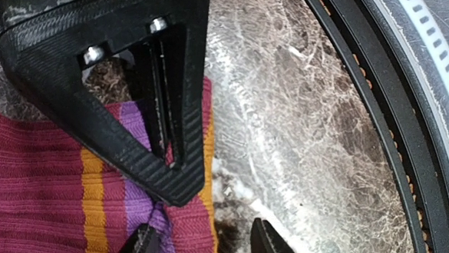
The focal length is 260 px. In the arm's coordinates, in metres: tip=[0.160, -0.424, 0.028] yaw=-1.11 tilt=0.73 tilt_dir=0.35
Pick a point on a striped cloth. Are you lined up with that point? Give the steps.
Striped cloth: at (44, 204)
Spot straight below the gripper: (204, 234)
Gap right in the image ≈ -0.071 m
Gap up in the image ≈ 0.006 m
Image right, in the arm's axes = (cos(yaw), sin(yaw)) = (cos(-1.11), sin(-1.11)) = (0.445, -0.896)
Image up, in the arm's axes = (-sin(yaw), cos(yaw)) = (0.896, 0.445)
Move = gap right × image right + gap up × image up = -0.071 × (0.445, -0.896) + 0.006 × (0.896, 0.445) = (-0.026, 0.066) m
Target = tip + move = (0.160, -0.424) + (-0.026, 0.066) = (0.134, -0.358) m
Distance to move = √((-0.026)² + 0.066²) = 0.071 m
Lined up (within 0.02 m)? 0.071 ≥ 0.02, so no
